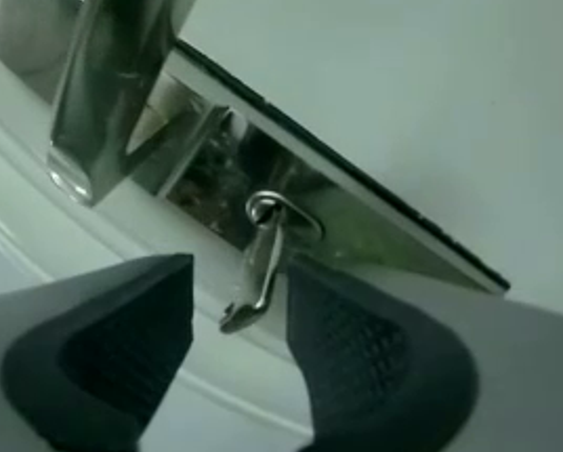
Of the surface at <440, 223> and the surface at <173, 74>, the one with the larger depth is the surface at <440, 223>.
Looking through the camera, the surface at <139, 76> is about 6.6 centimeters away.
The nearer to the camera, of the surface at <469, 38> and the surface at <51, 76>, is the surface at <469, 38>.
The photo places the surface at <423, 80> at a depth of 10.4 centimeters.
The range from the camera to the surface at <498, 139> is 11.5 centimeters.
